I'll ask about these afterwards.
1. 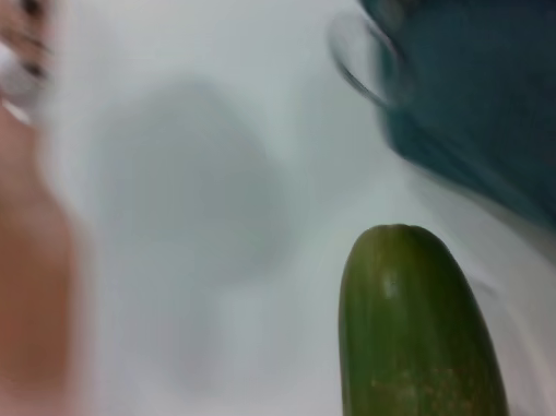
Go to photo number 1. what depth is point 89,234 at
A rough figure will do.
about 30 centimeters
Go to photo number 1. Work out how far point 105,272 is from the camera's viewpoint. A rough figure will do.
about 29 centimeters
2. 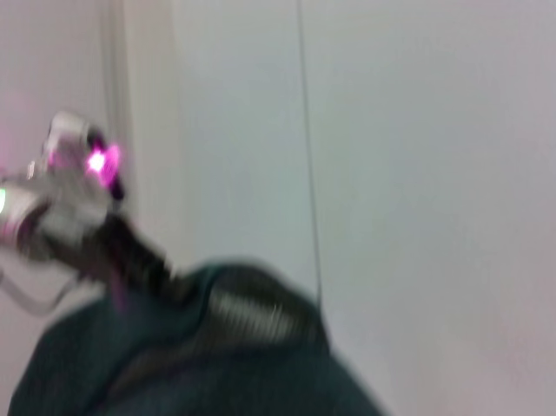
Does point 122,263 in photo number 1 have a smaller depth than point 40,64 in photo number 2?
yes
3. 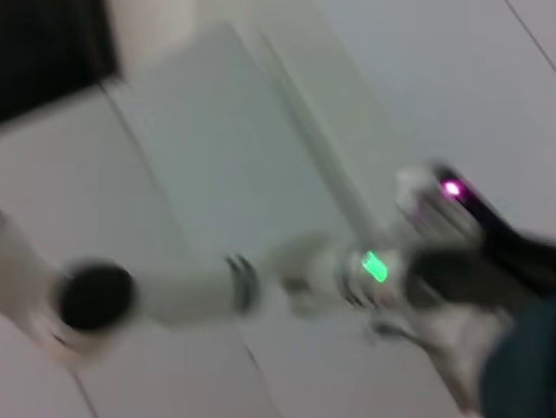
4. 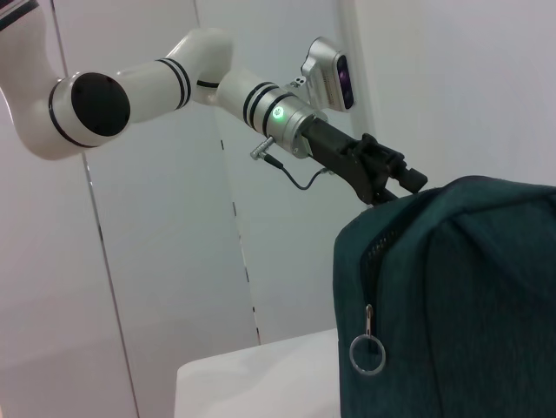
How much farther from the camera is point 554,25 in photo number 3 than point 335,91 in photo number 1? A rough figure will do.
38 centimeters
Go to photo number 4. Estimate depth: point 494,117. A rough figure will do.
about 81 centimeters
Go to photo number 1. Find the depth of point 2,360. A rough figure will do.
about 100 centimeters
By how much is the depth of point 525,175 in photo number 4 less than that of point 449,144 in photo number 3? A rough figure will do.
20 centimeters
